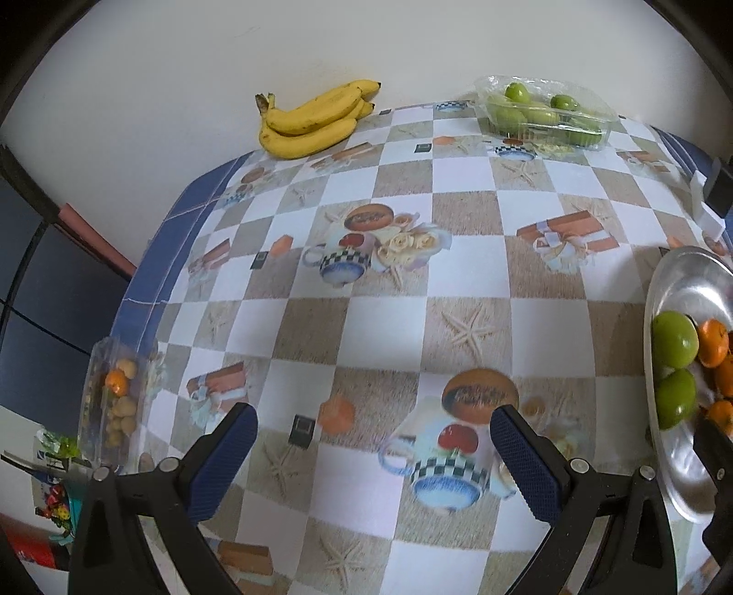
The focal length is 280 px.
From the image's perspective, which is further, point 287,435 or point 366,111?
point 366,111

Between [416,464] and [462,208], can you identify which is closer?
[416,464]

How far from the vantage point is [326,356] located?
0.22 m

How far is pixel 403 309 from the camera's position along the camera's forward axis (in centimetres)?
21.8

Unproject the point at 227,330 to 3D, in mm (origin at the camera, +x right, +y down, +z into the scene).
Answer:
(-153, 9, 273)

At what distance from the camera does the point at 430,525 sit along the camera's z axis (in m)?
0.14

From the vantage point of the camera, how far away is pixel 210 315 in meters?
0.29

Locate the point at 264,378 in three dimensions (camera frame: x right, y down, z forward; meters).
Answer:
(-0.095, 0.049, 0.233)

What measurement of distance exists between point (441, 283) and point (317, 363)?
0.12 metres

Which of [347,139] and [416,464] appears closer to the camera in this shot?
[416,464]

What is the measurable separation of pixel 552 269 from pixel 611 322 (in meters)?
0.07

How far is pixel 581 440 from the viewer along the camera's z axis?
0.14 meters

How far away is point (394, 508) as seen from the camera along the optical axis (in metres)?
0.16

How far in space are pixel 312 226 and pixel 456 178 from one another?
16.3cm

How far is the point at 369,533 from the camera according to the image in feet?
0.50

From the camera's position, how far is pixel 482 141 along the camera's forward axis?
27.6cm

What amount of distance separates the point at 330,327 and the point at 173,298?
283 millimetres
